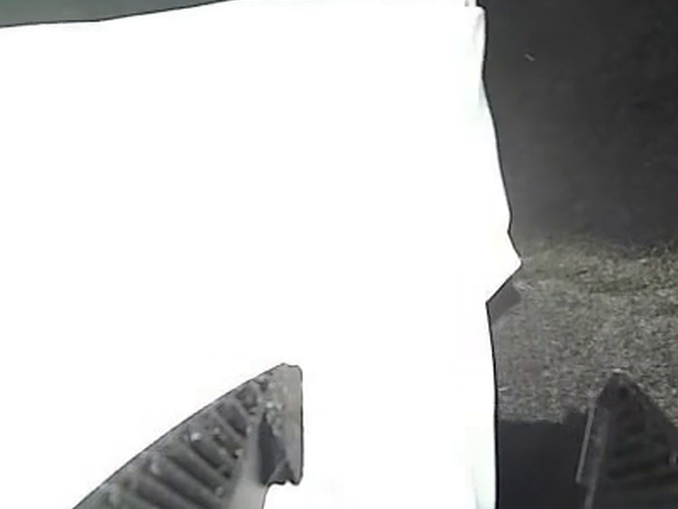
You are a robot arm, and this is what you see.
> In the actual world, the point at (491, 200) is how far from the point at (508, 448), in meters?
I get 0.062 m.
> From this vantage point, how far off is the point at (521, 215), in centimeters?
I'd say 17.4 cm.
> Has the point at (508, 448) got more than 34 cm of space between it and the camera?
nope
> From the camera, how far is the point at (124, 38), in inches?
Around 6.6 in.
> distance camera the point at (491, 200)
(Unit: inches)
I'd estimate 6.7 in.
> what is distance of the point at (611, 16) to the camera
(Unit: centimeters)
About 16.4 cm from the camera.
